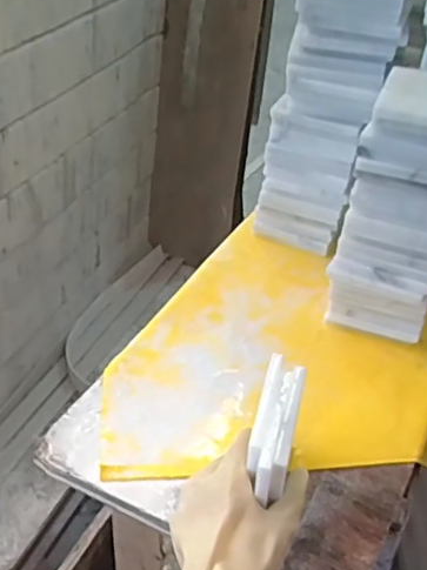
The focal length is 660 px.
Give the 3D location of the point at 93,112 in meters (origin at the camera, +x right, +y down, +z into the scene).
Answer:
(-0.228, -0.323, 1.328)

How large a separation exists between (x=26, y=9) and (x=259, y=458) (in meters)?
0.88

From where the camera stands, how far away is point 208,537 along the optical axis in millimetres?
454

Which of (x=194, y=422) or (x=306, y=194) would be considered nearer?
(x=194, y=422)

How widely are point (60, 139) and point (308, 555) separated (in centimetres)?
93.4

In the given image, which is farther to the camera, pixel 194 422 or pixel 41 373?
pixel 41 373

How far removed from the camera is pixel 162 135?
1595 millimetres

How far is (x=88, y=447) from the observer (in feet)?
1.89

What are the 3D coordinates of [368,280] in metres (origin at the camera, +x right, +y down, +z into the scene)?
(0.156, -0.003, 0.670)

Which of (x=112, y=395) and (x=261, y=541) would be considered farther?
(x=112, y=395)

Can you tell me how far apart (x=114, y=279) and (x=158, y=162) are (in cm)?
29.4

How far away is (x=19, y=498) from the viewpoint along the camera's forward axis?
1141 millimetres

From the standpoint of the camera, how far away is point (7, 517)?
3.652ft

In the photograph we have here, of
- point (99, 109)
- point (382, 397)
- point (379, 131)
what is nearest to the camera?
point (379, 131)

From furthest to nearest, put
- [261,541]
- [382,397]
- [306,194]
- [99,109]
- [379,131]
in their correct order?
[99,109] > [306,194] > [382,397] > [379,131] > [261,541]

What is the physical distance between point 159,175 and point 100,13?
443 millimetres

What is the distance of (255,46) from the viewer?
1.44m

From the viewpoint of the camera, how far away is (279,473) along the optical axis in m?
0.46

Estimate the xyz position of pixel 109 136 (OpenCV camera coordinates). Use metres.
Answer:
(-0.210, -0.296, 1.413)

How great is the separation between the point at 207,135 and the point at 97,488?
1121mm

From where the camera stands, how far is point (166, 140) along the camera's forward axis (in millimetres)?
1595

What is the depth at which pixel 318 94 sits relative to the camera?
2.379ft

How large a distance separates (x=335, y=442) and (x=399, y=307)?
154 mm
